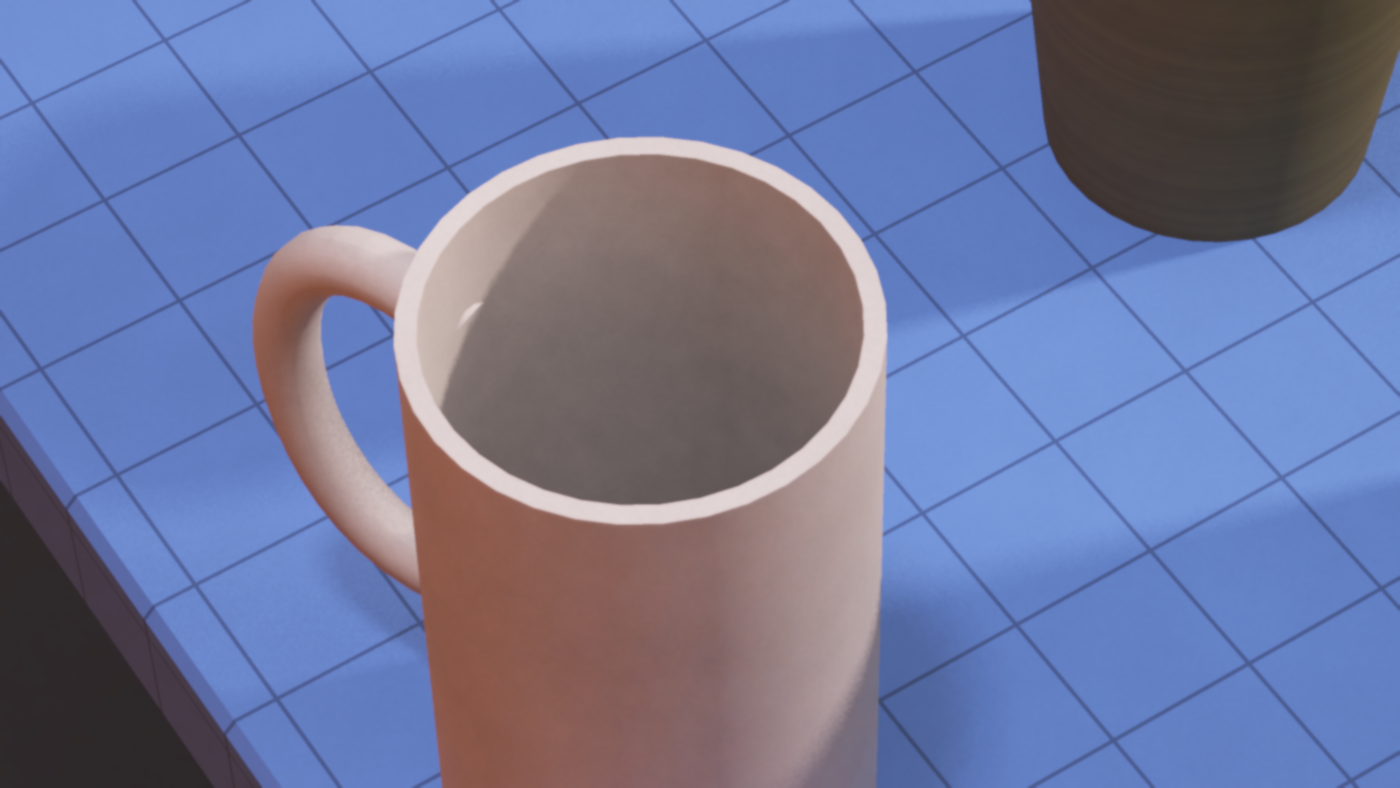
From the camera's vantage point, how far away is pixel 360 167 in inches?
31.72

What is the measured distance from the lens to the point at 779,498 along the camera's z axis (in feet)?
2.050

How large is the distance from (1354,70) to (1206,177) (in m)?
0.031

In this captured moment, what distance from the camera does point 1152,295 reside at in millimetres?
786

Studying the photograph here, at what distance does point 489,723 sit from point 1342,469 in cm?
16.4

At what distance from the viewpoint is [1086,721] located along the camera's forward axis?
2.413 feet

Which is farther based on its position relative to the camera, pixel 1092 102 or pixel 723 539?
pixel 1092 102

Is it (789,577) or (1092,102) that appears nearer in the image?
(789,577)

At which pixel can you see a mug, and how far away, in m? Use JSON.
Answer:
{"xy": [618, 394], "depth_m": 0.700}

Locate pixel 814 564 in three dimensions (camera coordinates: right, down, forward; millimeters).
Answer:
(15, 23, 643)

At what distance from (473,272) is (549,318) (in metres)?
0.024

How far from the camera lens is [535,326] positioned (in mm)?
681

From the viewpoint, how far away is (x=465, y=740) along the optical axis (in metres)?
0.685

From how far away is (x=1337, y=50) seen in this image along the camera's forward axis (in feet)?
2.469

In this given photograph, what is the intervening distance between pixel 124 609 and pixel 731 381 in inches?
4.84

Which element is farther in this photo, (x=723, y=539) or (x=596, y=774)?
(x=596, y=774)

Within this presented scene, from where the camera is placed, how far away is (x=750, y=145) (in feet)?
2.649

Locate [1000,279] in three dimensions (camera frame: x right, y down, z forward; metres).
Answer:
(0.049, -0.019, 0.789)
